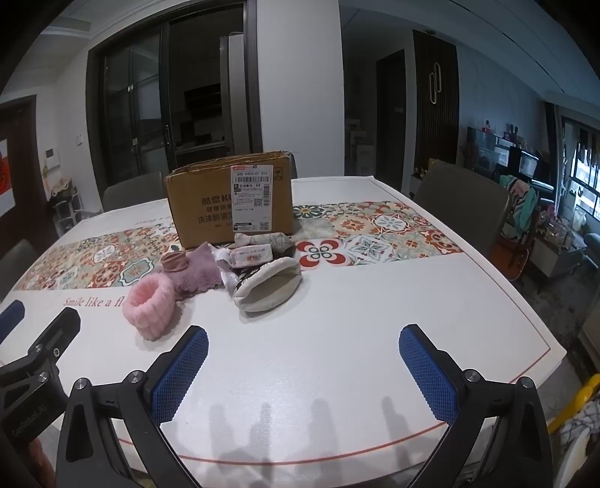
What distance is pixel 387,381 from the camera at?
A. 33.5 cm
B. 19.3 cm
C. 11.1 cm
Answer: B
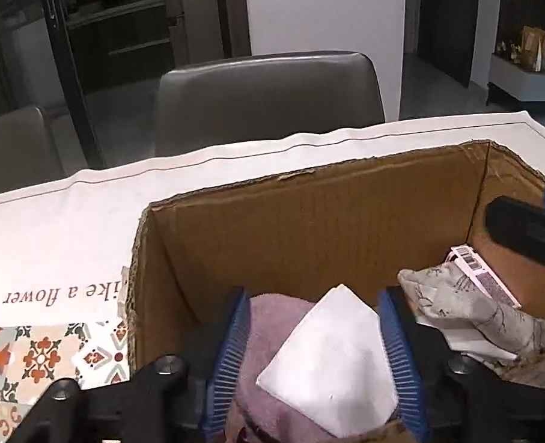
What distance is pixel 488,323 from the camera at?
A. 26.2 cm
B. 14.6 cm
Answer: B
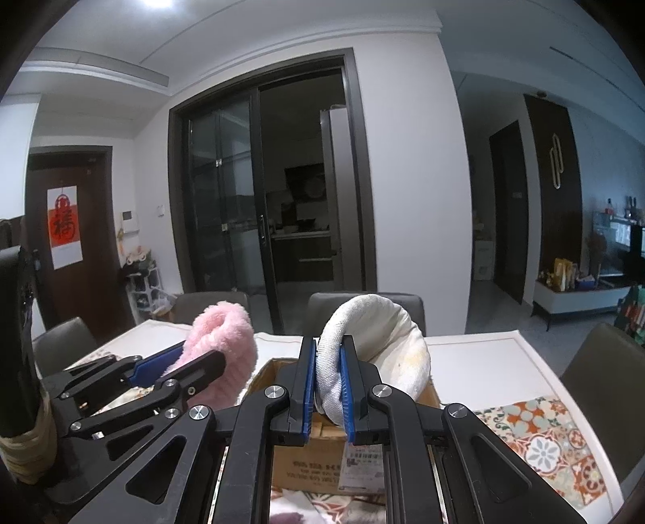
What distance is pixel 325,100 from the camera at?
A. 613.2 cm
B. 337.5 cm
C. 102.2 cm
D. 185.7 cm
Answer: D
